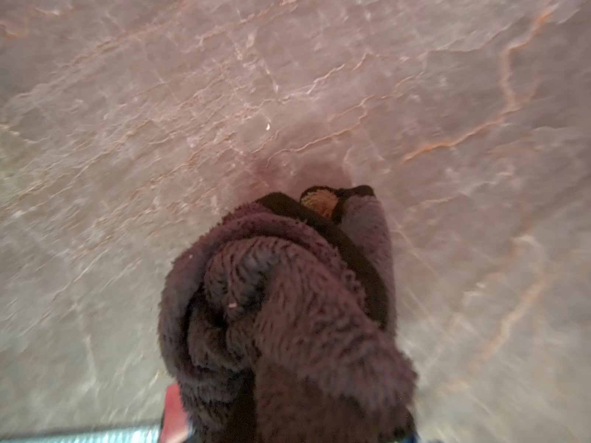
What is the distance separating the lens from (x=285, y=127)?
15.1 cm

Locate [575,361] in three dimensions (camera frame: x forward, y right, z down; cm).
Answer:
(13.0, 14.3, 6.7)

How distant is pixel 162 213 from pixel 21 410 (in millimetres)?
113

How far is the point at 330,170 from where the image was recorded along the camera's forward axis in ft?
0.480

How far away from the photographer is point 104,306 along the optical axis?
0.132 meters

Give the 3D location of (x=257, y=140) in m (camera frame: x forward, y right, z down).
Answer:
(0.149, -0.023, -0.045)

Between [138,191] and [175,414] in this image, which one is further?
[138,191]

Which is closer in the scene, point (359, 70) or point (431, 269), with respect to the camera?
point (431, 269)

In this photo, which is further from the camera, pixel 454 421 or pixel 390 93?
pixel 390 93

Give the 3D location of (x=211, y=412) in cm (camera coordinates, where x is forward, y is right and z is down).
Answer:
(8.6, -2.9, 6.2)

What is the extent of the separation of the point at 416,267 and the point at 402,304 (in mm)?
20

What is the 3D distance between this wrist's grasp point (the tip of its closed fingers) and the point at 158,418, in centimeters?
8.4

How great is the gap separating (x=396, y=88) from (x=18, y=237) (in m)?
0.237

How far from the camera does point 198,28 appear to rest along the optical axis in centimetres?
16.2

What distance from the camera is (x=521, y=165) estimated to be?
14.8 cm

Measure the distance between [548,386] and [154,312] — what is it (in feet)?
0.674

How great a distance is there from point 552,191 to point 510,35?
9.9cm

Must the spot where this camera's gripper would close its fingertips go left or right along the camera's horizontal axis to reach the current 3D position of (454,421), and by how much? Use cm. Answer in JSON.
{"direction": "right", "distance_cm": 7.9}

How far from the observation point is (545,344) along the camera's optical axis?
131mm

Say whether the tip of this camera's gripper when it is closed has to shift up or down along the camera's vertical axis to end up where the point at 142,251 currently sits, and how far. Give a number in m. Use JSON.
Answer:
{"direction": "up", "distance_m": 0.034}

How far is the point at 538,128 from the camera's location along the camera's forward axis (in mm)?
152

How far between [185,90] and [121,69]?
0.045 metres

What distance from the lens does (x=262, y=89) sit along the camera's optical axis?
6.09 inches

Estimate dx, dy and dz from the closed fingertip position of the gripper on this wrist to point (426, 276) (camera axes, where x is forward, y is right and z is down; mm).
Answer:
(41, 72, -22)

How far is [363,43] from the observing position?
6.34 inches
